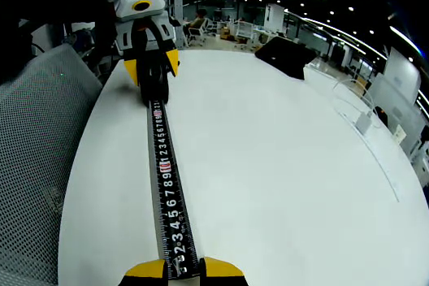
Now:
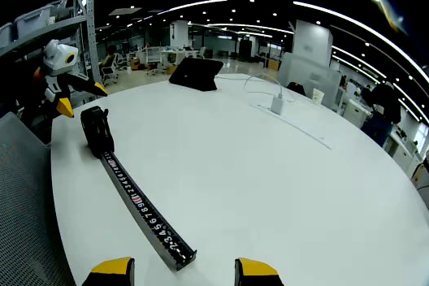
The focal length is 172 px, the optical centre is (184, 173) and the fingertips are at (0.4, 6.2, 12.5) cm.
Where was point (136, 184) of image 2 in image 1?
[173, 147]
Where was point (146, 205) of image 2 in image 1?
[173, 178]
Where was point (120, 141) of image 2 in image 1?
[179, 97]
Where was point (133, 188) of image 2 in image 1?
[168, 150]
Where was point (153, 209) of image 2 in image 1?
[178, 186]
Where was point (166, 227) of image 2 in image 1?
[184, 219]
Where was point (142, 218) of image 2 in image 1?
[159, 196]
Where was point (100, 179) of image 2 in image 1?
[139, 132]
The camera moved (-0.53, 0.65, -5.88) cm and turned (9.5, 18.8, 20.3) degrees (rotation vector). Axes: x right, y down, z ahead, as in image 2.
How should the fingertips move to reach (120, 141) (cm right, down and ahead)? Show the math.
Match in image 1: (179, 97)
Lens distortion: too large to triangulate
Depth by eye ≈ 31.4 cm
Right of the camera ≈ -12.3 cm
Down from the camera ≈ -6.2 cm
Offset = (right, down, depth) - fingertips = (-12.3, -6.2, 31.4) - (0.4, 6.2, 12.5) = (-12.7, -12.4, 18.9) cm
Between the fingers? no
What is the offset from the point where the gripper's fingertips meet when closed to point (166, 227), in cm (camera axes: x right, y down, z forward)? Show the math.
Match in image 1: (184, 219)
Lens distortion: small
With the camera's turn undone = (184, 219) rotated by (-9.5, -18.8, -20.3) degrees = (148, 261)
Parallax in y = 261 - 227 = 34 px
Pixels from centre = 261 - 173 = 88 px
Depth = (focal length * move down - pixels from centre * move ahead) / parallax = (172 * 0.65 - 88 * (-5.88)) / 34 = (111.8 - (-517.44)) / 34 = 629.24 / 34 = 18.5 cm
Right of the camera = (x - centre x) * depth / focal length = (166 - 184) * 18.5 / 172 = -1.9 cm
Down from the camera = (y - centre y) * depth / focal length = (227 - 173) * 18.5 / 172 = 5.8 cm
Offset = (right, down, depth) - fingertips = (-1.9, 5.8, 18.5) - (0.4, 6.2, 12.5) = (-2.3, -0.4, 6.0) cm
Between the fingers? no
